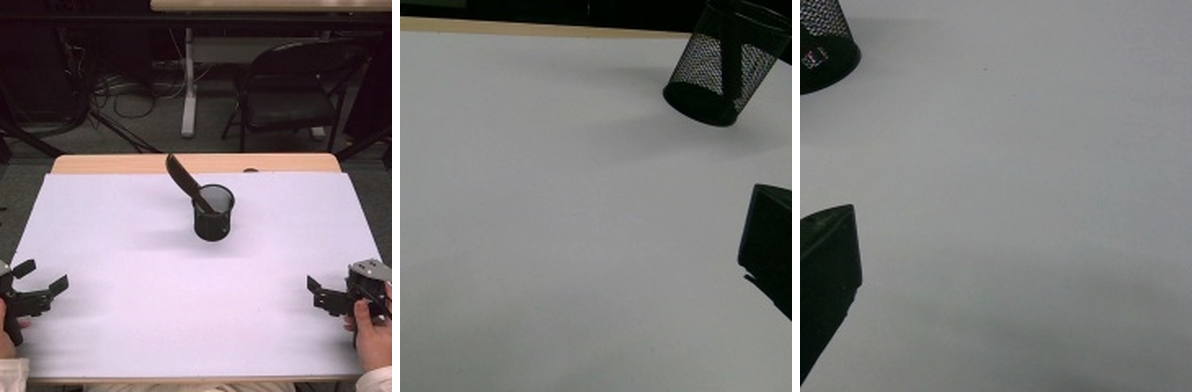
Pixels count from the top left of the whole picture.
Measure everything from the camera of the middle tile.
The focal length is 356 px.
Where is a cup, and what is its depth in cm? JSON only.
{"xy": [729, 66], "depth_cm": 32.3}
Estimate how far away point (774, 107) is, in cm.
45.0
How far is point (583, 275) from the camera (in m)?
0.188
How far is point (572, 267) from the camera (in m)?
0.189
